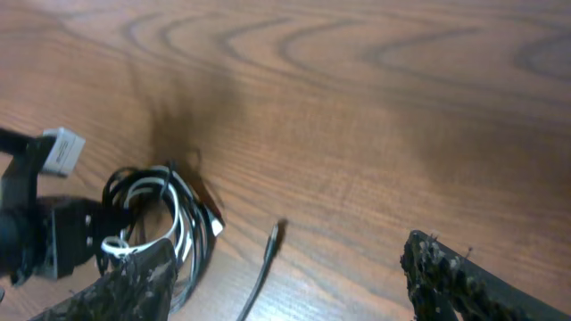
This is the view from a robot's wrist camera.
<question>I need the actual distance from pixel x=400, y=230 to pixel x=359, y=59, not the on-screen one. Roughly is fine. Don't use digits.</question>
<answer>One hundred eighty-two millimetres.</answer>
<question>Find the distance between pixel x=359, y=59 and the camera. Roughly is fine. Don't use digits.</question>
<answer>Three hundred twelve millimetres.</answer>
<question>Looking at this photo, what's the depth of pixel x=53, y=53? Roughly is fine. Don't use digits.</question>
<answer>Five hundred twenty-five millimetres.</answer>
